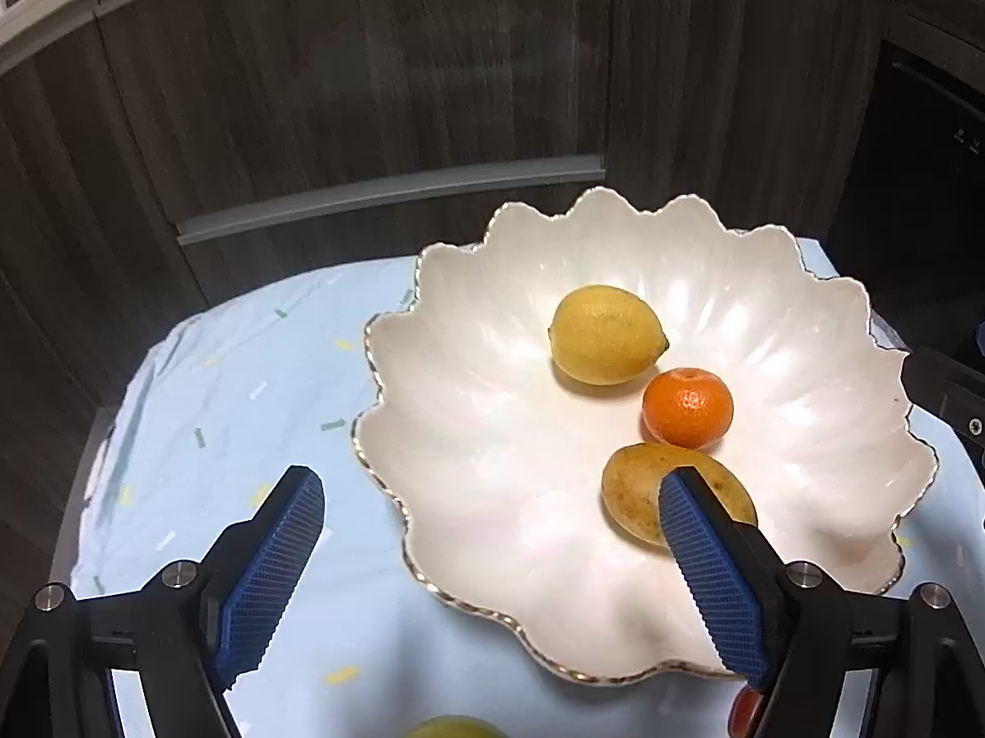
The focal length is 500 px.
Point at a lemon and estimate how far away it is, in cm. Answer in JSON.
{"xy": [604, 333], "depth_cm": 25.0}
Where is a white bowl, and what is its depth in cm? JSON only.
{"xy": [490, 456], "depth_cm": 25.6}
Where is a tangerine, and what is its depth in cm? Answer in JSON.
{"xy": [686, 404], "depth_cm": 22.8}
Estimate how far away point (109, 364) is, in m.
0.73
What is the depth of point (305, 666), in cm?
18.3
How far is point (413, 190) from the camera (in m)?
0.60
